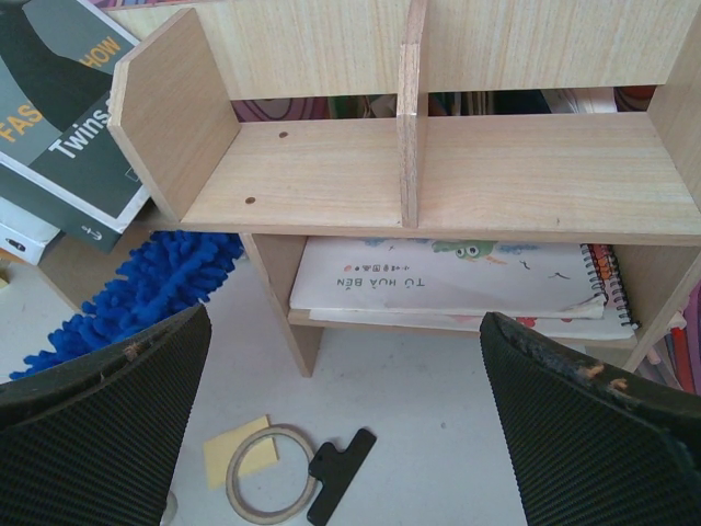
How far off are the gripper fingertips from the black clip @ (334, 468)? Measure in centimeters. Estimated at 33.9 cm.
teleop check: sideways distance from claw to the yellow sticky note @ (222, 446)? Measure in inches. Approximately 5.4 in left.
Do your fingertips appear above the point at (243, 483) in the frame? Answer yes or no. Yes.
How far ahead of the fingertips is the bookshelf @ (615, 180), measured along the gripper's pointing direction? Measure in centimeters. 16.6 cm more.
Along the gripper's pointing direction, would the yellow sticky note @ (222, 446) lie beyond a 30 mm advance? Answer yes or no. Yes.
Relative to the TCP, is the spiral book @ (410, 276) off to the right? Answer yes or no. Yes.
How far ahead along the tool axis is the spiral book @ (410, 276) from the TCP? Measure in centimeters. Close to 17.9 cm.
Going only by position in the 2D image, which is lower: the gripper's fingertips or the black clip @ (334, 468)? In the 2D image, the black clip @ (334, 468) appears lower than the gripper's fingertips.
